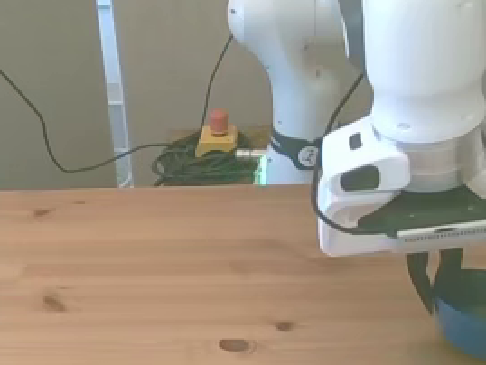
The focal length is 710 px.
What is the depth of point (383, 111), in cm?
53.3
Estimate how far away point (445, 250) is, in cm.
63.1
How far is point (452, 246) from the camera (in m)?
0.628
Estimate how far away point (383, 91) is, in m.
0.516
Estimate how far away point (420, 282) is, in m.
0.658
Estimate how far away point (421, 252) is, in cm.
63.4
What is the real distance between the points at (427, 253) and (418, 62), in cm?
20.8
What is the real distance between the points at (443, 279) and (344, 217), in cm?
12.3
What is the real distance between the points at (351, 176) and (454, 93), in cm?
10.1
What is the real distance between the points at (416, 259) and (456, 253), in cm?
3.4
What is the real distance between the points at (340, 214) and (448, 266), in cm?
12.1
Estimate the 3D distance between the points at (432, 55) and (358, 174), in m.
0.113
